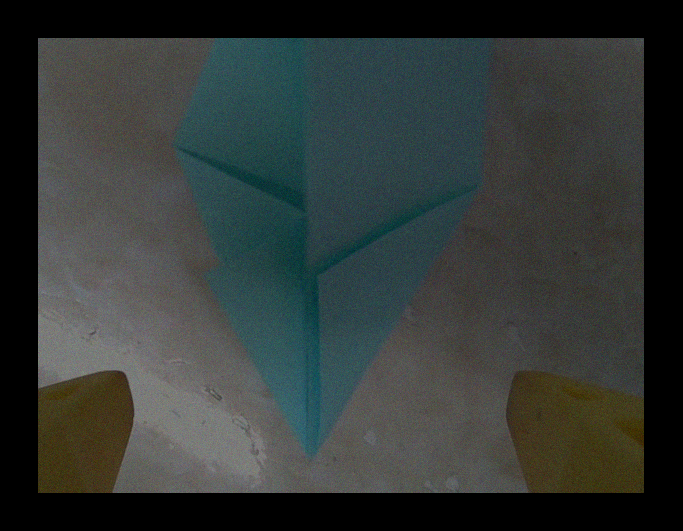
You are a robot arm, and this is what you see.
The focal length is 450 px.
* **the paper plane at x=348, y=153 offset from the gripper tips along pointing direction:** 9.8 centimeters.
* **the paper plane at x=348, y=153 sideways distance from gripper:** 1.1 centimeters to the right.
